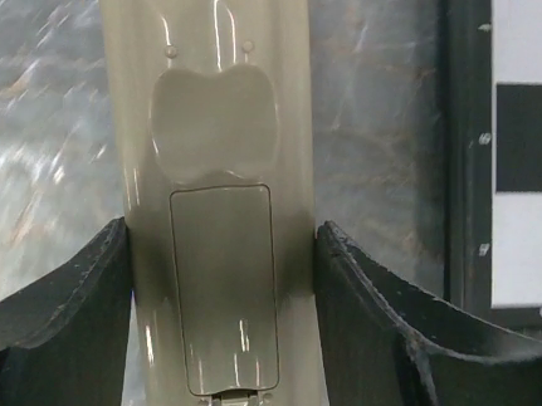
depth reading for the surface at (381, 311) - 88 millimetres
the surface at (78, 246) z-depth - 177 millimetres
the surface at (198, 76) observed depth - 123 millimetres
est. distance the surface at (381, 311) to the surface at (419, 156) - 118 millimetres
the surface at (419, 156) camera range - 195 millimetres
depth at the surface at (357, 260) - 112 millimetres
